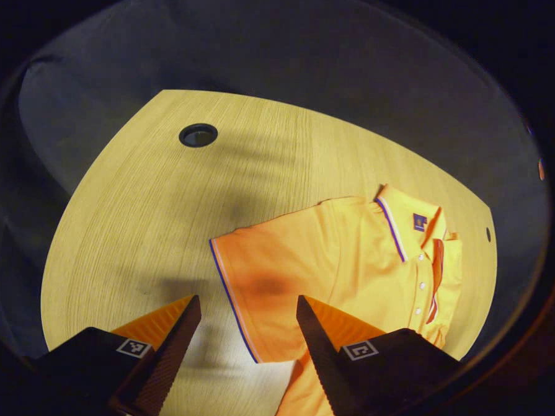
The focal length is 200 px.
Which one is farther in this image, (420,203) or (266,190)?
(420,203)

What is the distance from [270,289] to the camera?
0.18 m

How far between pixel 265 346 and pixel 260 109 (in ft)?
1.25

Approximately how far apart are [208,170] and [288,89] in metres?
0.23

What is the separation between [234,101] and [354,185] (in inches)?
10.23

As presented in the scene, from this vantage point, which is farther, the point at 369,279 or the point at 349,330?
the point at 369,279

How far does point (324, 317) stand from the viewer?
109mm

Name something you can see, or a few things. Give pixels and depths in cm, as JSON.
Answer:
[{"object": "orange polo shirt", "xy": [349, 261], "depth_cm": 20.8}, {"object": "wooden table", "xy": [151, 206], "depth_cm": 19.3}]

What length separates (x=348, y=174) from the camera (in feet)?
0.90

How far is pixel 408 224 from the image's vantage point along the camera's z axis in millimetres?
247

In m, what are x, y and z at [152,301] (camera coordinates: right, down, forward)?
(-0.122, 0.108, 0.149)

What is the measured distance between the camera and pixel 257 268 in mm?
189

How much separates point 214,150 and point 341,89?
0.24 meters

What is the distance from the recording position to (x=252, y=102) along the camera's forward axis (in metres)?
0.31

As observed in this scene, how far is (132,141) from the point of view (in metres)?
0.23

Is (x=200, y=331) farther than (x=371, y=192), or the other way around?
(x=371, y=192)

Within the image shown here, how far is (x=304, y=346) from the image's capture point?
6.21 inches

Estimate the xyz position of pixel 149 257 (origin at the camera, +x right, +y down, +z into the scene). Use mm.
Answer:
(-132, 58, 168)
